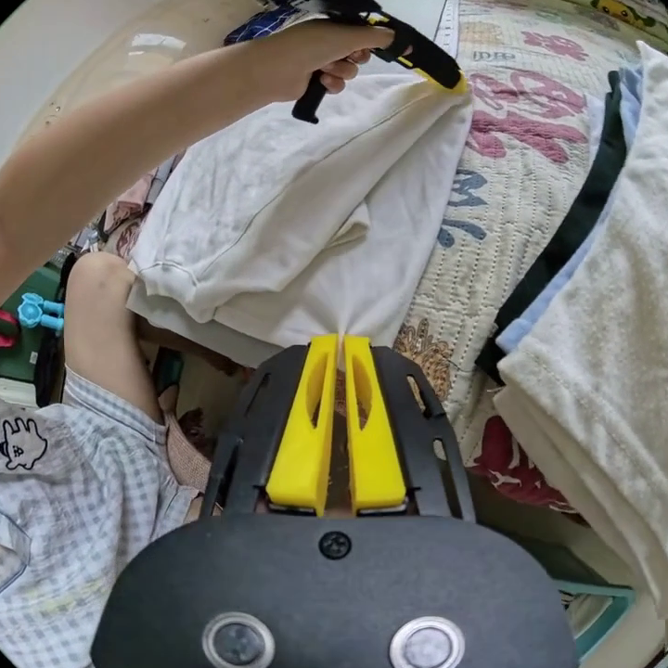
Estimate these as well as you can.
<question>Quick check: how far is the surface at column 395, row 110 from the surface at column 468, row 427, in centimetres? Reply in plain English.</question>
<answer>Measured in 3D, the distance from the surface at column 395, row 110 to the surface at column 468, row 427 is 46.5 cm.</answer>
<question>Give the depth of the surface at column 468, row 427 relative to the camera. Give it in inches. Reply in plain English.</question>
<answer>The camera sees the surface at column 468, row 427 at a depth of 10.5 in.</answer>
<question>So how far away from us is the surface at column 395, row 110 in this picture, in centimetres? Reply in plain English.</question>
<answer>The range from the camera to the surface at column 395, row 110 is 32.1 cm.</answer>
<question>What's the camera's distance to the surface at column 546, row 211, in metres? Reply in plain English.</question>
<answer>The distance from the camera to the surface at column 546, row 211 is 0.244 m.</answer>
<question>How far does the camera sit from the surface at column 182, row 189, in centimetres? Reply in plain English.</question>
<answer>Looking through the camera, the surface at column 182, row 189 is about 56.3 cm away.</answer>
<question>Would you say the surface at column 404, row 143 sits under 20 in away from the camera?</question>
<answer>Yep</answer>
